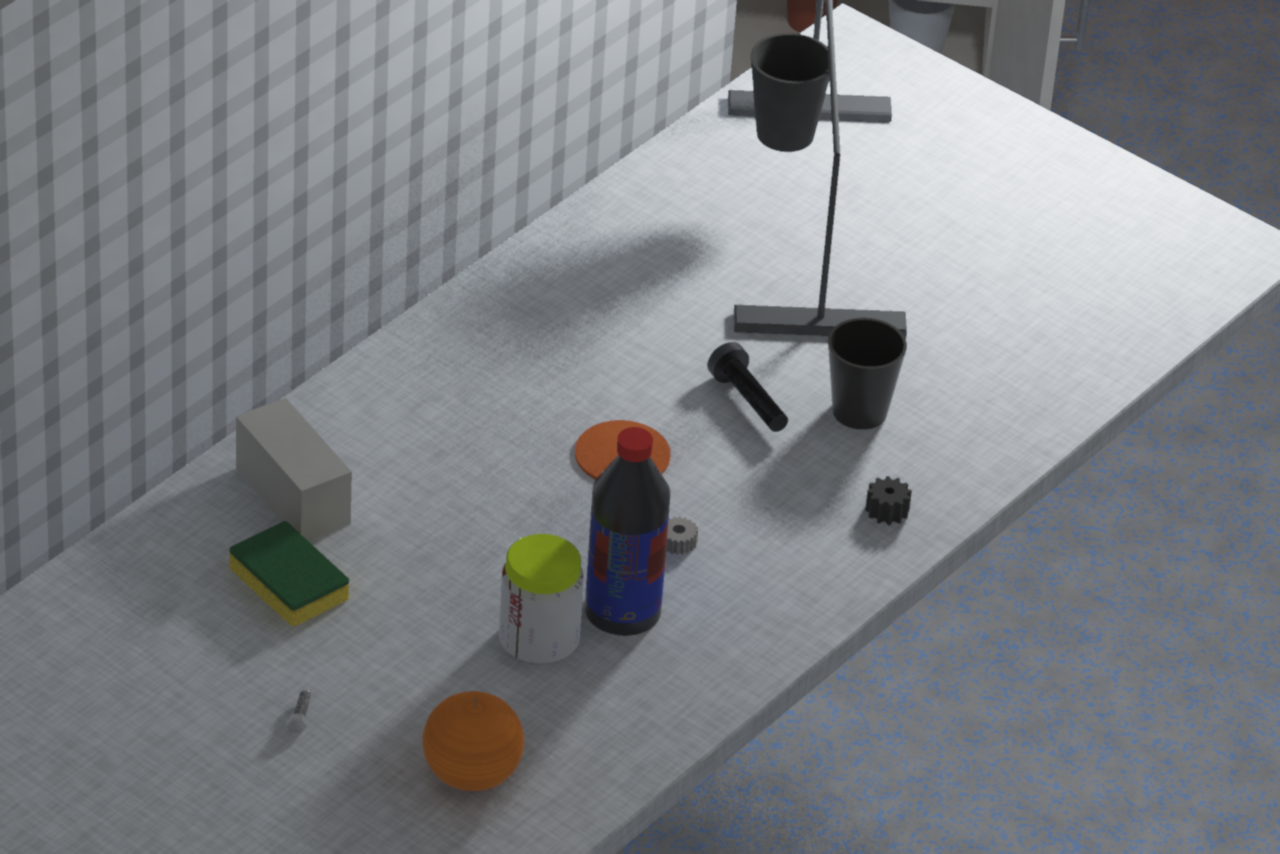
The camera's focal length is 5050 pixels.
- How far back from the lens is the bolt near x=299, y=714 (m)? Roughly is fine.
- Approximately 4.2 metres
- how far is it pixel x=659, y=531 to the sponge near x=289, y=573
[m] Roughly is fine.
- Approximately 0.3 metres
- Checking: how far is the bolt near x=299, y=714 from the cup near x=864, y=370 (m)? Roughly is fine.
- Approximately 0.6 metres
- What's the camera depth reading for pixel x=499, y=143 (m)? Roughly is fine.
- Approximately 4.9 metres
- For this image, determine the depth of the gear near x=681, y=535. [m] Roughly is fine.
- Approximately 4.4 metres
- If you measured straight from pixel x=499, y=143 to the gear near x=681, y=535 with a ruler, what would you get (m)? Roughly is fine.
- Approximately 0.7 metres
- how far apart pixel x=8, y=167 and pixel x=443, y=263
[m] Roughly is fine.
- Approximately 0.7 metres
- what is distance of pixel x=281, y=480 to the camera
[m] Roughly is fine.
- Approximately 4.4 metres
